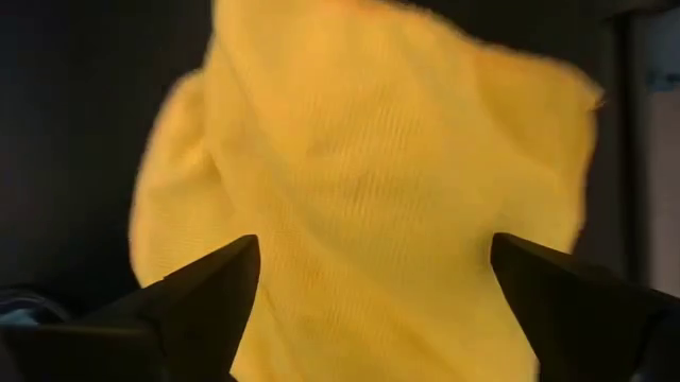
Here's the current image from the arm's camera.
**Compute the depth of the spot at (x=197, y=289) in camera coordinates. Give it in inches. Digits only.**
2.8

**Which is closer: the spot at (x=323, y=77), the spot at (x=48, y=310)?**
spot at (x=323, y=77)

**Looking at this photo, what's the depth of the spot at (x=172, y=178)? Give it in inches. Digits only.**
5.3

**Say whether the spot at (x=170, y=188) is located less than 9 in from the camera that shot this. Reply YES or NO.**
YES

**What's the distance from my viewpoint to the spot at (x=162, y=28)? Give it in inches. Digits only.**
5.6

